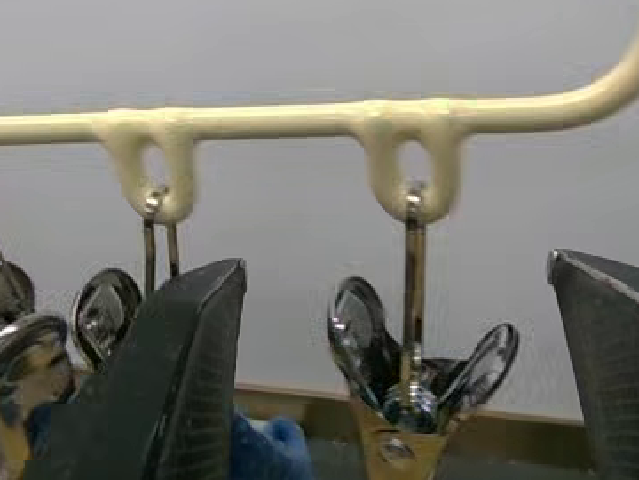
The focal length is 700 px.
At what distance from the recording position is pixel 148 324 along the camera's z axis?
0.08 metres

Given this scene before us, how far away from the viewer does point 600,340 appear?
3.56 inches

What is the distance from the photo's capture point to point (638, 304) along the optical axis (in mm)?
79

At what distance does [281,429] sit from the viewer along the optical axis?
136 millimetres

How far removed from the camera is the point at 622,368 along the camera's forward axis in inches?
3.25

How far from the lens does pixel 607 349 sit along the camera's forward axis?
0.09 m

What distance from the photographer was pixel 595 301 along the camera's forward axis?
0.302 ft
